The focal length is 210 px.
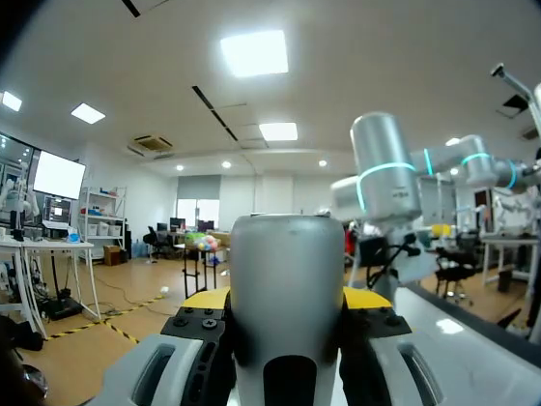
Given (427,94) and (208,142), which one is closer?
(427,94)

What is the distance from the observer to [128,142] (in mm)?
3441

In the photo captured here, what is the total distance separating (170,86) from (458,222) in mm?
6342

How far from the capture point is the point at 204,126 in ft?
10.457

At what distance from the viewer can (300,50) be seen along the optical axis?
5.193 feet

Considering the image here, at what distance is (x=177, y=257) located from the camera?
5.011m

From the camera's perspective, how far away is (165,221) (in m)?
5.561

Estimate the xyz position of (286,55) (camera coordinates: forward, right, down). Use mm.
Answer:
(1599, 118, -1421)

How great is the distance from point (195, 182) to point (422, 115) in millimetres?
5554

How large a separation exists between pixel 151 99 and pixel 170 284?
2.766m

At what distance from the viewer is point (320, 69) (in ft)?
5.988

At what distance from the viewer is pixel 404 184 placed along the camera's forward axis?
0.246m

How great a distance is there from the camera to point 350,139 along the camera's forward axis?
11.524ft

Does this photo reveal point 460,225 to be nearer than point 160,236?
Yes

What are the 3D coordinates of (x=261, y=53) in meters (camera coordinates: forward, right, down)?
(1.567, -0.123, -1.413)

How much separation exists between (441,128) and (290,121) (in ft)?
8.797

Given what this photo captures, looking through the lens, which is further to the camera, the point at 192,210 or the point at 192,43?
the point at 192,210
